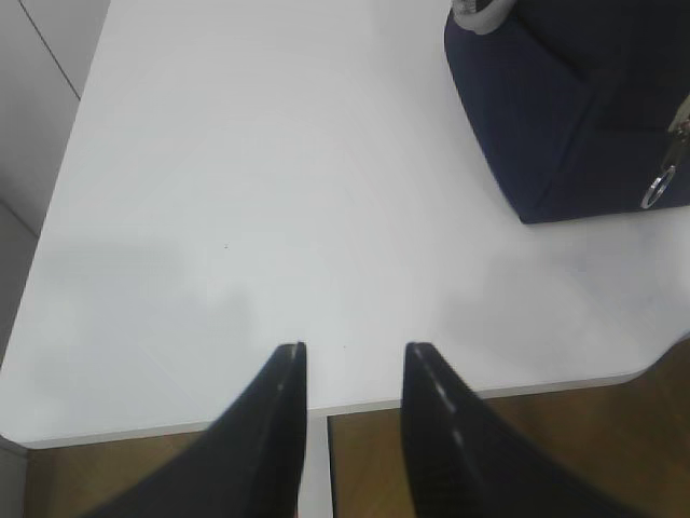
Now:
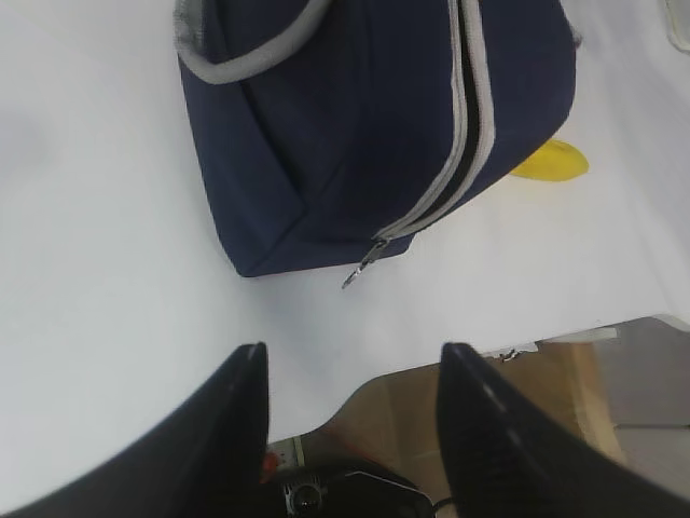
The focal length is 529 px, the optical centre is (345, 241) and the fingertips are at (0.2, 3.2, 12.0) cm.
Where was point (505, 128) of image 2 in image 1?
out of view
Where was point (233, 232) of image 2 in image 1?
[513, 172]
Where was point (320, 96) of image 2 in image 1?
out of view
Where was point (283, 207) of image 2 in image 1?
[566, 108]
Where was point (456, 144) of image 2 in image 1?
out of view
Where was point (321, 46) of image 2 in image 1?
out of view
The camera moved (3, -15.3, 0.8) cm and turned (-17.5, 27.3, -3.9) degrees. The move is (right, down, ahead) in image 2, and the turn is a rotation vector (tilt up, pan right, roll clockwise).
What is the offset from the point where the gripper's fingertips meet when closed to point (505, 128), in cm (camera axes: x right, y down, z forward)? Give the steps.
In image 1: out of view, so can't triangulate
Depth ≈ 24.1 cm
Right of the camera = (x - centre x) · depth / focal length = (505 - 345) · 24.1 / 529 = 7.3 cm
Down from the camera = (y - centre y) · depth / focal length = (128 - 241) · 24.1 / 529 = -5.1 cm
Offset = (right, down, depth) - fingertips = (7.3, -5.1, 24.1) - (0.2, 3.2, 12.0) = (7.1, -8.3, 12.1) cm
Would the fingertips close on that exact spot? no
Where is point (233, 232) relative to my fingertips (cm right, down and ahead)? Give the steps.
In image 1: (513, 172)
Lens distortion: small
With the camera's turn undone = (513, 172) rotated by (17.5, -27.3, 3.9) degrees = (267, 2)
Parallax in y = 2 - 232 = -230 px
Pixels from centre = 2 - 241 = -239 px
Depth = (focal length · move down - pixels from centre · move ahead) / parallax = (529 · (-15.3) - (-239) · 0.8) / (-230) = (-8093.7 - (-191.2)) / (-230) = -7902.5 / (-230) = 34.4 cm
Right of the camera = (x - centre x) · depth / focal length = (233 - 345) · 34.4 / 529 = -7.3 cm
Down from the camera = (y - centre y) · depth / focal length = (232 - 241) · 34.4 / 529 = -0.6 cm
Offset = (right, down, depth) - fingertips = (-7.3, -0.6, 34.4) - (0.2, 3.2, 12.0) = (-7.5, -3.8, 22.4) cm
Would the fingertips close on that exact spot? no
